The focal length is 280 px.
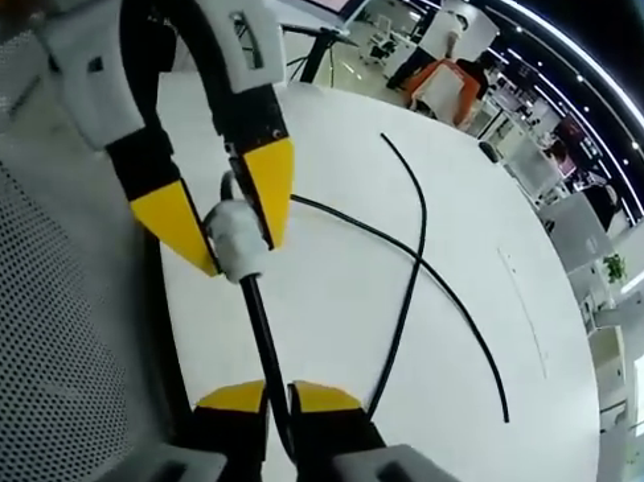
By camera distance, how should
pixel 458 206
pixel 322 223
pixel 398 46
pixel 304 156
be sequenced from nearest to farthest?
pixel 322 223 → pixel 304 156 → pixel 458 206 → pixel 398 46

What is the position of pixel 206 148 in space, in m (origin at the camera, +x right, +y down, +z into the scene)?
(-0.136, -0.115, 0.307)

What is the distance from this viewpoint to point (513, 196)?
0.796m

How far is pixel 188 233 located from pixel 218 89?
5.7cm

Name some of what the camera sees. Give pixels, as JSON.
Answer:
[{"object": "cable", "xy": [255, 317]}]

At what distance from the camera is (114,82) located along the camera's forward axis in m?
0.063

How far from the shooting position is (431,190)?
48.2 cm

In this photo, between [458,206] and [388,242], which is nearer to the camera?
[388,242]

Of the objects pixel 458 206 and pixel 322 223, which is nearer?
pixel 322 223

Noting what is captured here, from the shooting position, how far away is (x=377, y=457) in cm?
5.6

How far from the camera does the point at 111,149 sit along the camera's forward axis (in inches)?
2.83

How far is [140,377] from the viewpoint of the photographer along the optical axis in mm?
154

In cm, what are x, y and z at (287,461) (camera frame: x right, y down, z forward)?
(-2.1, 16.8, 16.3)

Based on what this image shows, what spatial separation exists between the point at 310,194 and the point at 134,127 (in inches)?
10.41

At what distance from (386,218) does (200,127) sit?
278 mm

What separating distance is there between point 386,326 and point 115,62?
293 millimetres

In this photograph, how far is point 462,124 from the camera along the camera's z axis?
262.2cm

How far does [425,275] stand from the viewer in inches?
13.50
